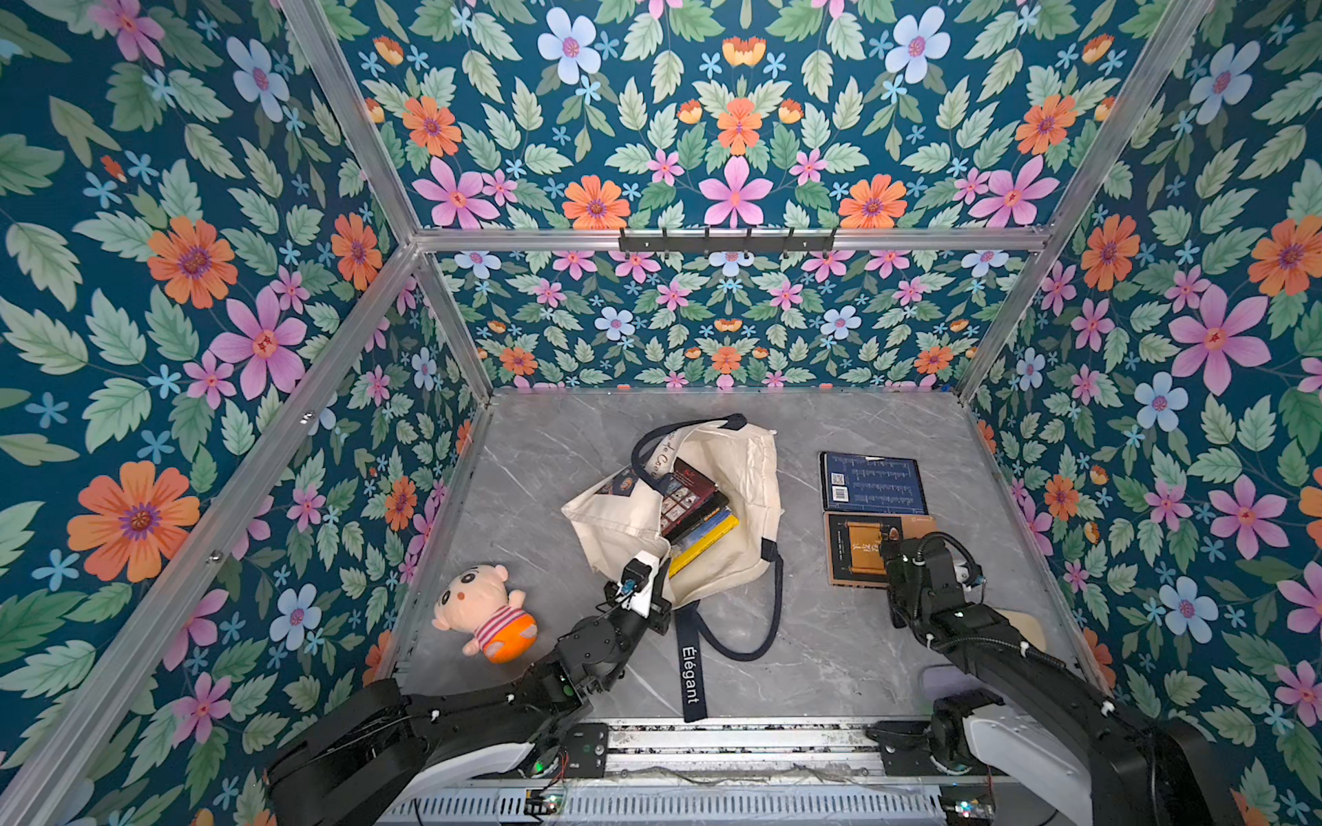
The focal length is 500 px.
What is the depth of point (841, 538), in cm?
96.1
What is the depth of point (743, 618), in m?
0.885
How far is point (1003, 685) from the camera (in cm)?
56.4
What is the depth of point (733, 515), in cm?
96.2
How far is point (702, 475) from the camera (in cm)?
95.8
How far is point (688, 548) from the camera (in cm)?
90.6
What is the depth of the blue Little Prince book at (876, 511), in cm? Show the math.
Real size ≈ 20.6 cm
Edge pixels: (823, 509), (928, 513)
Size in pixels = √((928 - 823)² + (513 - 509)²) = 105 px
Distance = focal length × real size / size in pixels = 500 × 20.6 / 105 = 98.1 cm
